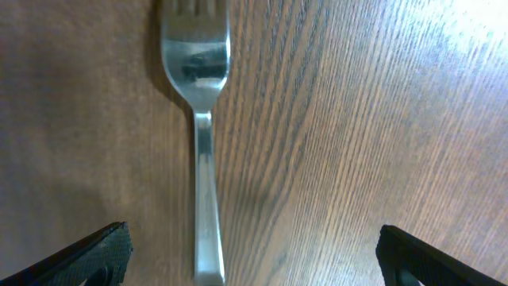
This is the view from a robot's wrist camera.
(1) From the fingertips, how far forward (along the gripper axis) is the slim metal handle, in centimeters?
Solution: 4.2 centimeters
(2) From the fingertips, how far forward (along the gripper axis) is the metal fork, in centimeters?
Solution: 4.0 centimeters
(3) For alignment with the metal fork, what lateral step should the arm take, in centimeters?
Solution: Left by 2.3 centimeters
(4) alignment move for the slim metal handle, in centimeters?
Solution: Left by 2.7 centimeters; down by 6.4 centimeters
